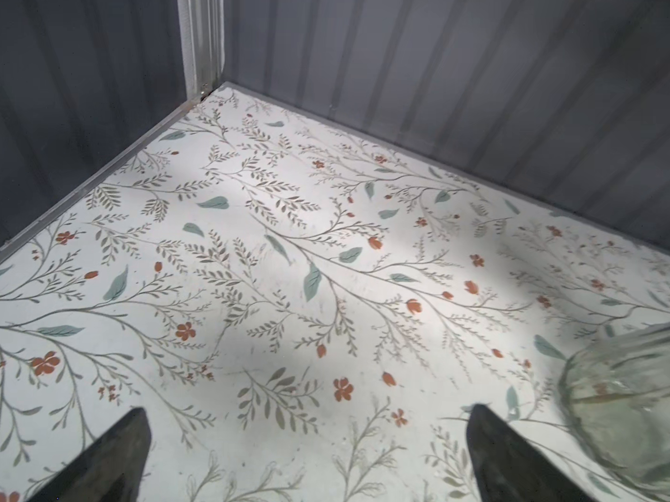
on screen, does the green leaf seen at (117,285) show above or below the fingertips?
above
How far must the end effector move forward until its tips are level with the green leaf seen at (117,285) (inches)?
6.2
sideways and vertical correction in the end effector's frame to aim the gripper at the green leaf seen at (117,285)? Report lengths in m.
left: 0.152 / down: 0.059
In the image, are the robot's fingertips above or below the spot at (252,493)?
above
